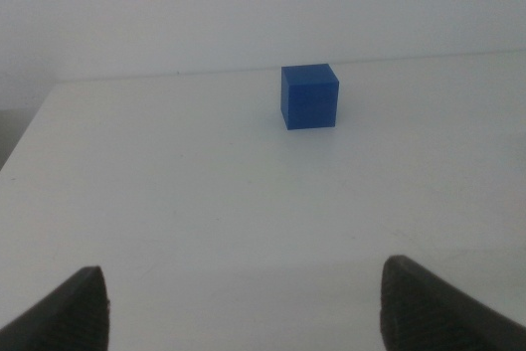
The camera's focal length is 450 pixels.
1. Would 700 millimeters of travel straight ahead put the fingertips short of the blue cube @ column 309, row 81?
No.
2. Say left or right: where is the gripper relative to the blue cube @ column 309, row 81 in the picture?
left
